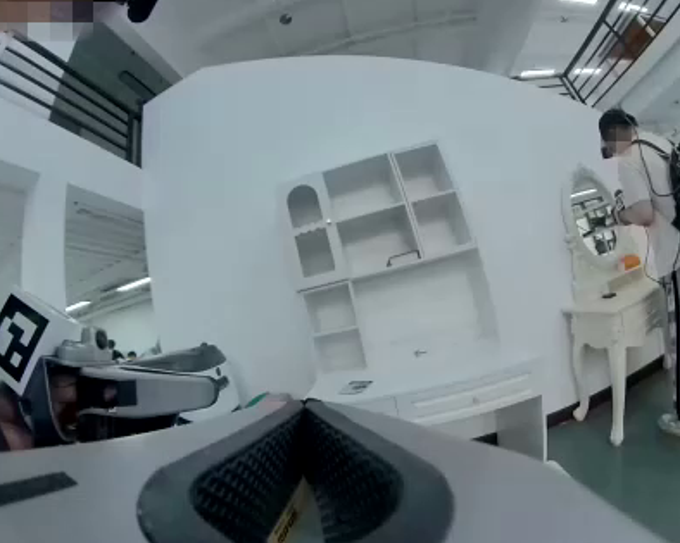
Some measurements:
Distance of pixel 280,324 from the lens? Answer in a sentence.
It's about 1.56 metres away.
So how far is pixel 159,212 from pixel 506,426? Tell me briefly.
Estimated: 2.78 metres.
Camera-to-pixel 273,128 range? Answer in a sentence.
It's about 1.70 metres away.
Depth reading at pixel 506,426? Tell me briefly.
About 1.23 metres.
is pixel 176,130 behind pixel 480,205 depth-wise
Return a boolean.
True
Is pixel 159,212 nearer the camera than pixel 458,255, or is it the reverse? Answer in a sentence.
Pixel 458,255 is closer to the camera.
